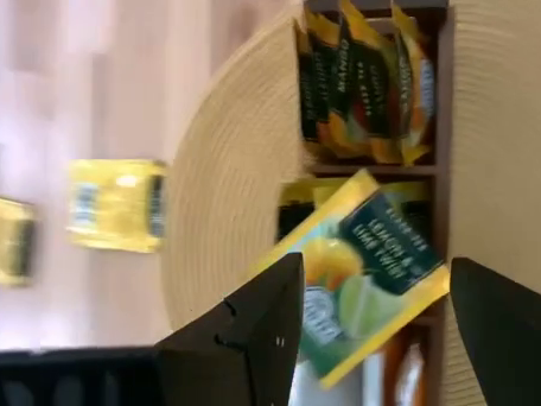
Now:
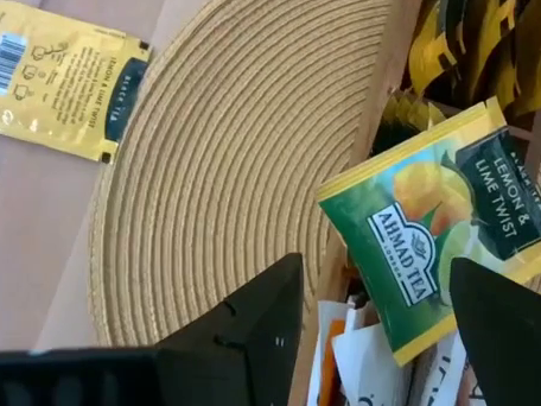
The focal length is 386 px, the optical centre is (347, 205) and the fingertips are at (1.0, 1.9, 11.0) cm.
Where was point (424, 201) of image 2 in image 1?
[316, 269]
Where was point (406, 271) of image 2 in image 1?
[313, 322]
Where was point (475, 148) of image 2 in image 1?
[352, 217]
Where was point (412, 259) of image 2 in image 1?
[315, 313]
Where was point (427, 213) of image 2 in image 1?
[321, 276]
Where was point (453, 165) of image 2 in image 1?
[336, 235]
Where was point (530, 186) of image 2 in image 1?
[410, 233]
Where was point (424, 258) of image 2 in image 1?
[325, 310]
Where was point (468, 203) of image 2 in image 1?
[355, 260]
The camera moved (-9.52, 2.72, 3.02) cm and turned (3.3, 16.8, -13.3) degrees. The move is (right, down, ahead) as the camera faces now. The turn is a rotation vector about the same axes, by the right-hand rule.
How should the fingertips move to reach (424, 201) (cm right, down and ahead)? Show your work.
Same point in image 1: (316, 269)
Lens distortion: small
Without the rotation = (316, 269) rotated by (-3.3, -16.8, 13.3) degrees = (177, 274)
Disparity in x = 177 - 424 = -247 px
Pixels from centre = 177 - 347 = -170 px
Depth = (focal length * move right - pixels from centre * move ahead) / disparity = (386 * (-9.52) - (-170) * 3.02) / (-247) = (-3674.72 - (-513.4)) / (-247) = -3161.32 / (-247) = 12.8 cm
Right of the camera = (x - centre x) * depth / focal length = (424 - 347) * 12.8 / 386 = 2.6 cm
Down from the camera = (y - centre y) * depth / focal length = (201 - 205) * 12.8 / 386 = -0.1 cm
Offset = (right, down, depth) - fingertips = (2.6, -0.1, 12.8) - (1.0, 1.9, 11.0) = (1.6, -2.0, 1.8) cm
Between the fingers? no
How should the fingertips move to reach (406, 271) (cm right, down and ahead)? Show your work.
Same point in image 1: (313, 322)
Lens distortion: small
Without the rotation = (313, 322) rotated by (-3.3, -16.8, 13.3) degrees = (159, 332)
Disparity in x = 159 - 406 = -247 px
Pixels from centre = 159 - 347 = -188 px
Depth = (focal length * move right - pixels from centre * move ahead) / disparity = (386 * (-9.52) - (-188) * 3.02) / (-247) = (-3674.72 - (-567.76)) / (-247) = -3106.96 / (-247) = 12.6 cm
Right of the camera = (x - centre x) * depth / focal length = (406 - 347) * 12.6 / 386 = 1.9 cm
Down from the camera = (y - centre y) * depth / focal length = (271 - 205) * 12.6 / 386 = 2.2 cm
Offset = (right, down, depth) - fingertips = (1.9, 2.2, 12.6) - (1.0, 1.9, 11.0) = (0.9, 0.3, 1.6) cm
Between the fingers? maybe
